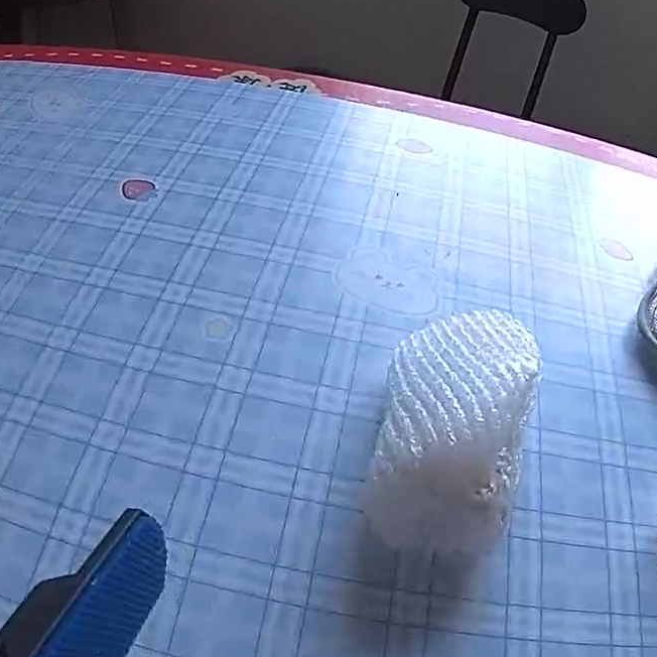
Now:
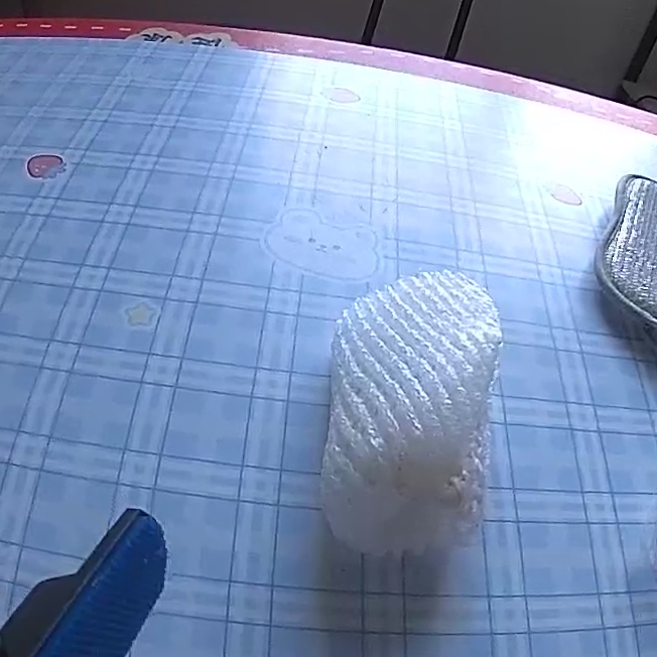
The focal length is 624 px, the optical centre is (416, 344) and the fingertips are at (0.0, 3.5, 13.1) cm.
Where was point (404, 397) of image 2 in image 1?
[444, 413]
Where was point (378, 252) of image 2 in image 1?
[437, 292]
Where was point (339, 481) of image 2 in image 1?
[380, 484]
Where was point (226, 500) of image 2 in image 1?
[279, 495]
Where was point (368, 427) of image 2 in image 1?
[410, 437]
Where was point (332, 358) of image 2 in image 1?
[387, 380]
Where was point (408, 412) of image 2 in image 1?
[446, 427]
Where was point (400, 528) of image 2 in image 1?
[431, 532]
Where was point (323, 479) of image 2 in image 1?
[368, 484]
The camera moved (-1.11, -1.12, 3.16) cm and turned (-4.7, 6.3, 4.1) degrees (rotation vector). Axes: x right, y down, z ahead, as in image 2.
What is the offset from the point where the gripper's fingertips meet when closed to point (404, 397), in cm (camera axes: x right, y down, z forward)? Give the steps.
Match in image 1: (444, 413)
Lens distortion: small
Corrected for the turn = (444, 413) rotated by (4.7, -6.3, -4.1) degrees = (378, 362)
Disparity in y = 362 − 397 = -35 px
Pixels from centre = 362 − 344 = 18 px
Depth = (focal length × move down − pixels from centre × move ahead) ÷ disparity = (624 × (-1.12) − 18 × 3.16) ÷ (-35) = (-698.88 − 56.88) ÷ (-35) = -755.76 ÷ (-35) = 21.6 cm
Right of the camera = (x − centre x) × depth ÷ focal length = (404 − 416) × 21.6 ÷ 624 = -0.4 cm
Down from the camera = (y − centre y) × depth ÷ focal length = (397 − 344) × 21.6 ÷ 624 = 1.8 cm
Offset = (right, down, depth) − fingertips = (-0.4, 1.8, 21.6) − (0.0, 3.5, 13.1) = (-0.4, -1.7, 8.5) cm
Between the fingers? no
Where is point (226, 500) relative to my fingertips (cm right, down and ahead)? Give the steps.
Match in image 1: (279, 495)
Lens distortion: large, but it has little effect on this depth
Corrected for the turn = (279, 495) rotated by (4.7, -6.3, -4.1) degrees = (218, 457)
Disparity in y = 457 − 500 = -43 px
Pixels from centre = 457 − 344 = 113 px
Depth = (focal length × move down − pixels from centre × move ahead) ÷ disparity = (624 × (-1.12) − 113 × 3.16) ÷ (-43) = (-698.88 − 357.08) ÷ (-43) = -1055.96 ÷ (-43) = 24.6 cm
Right of the camera ≈ -8.0 cm
Down from the camera ≈ 6.5 cm
Offset = (right, down, depth) − fingertips = (-8.0, 6.5, 24.6) − (0.0, 3.5, 13.1) = (-8.0, 3.0, 11.5) cm
Between the fingers? no
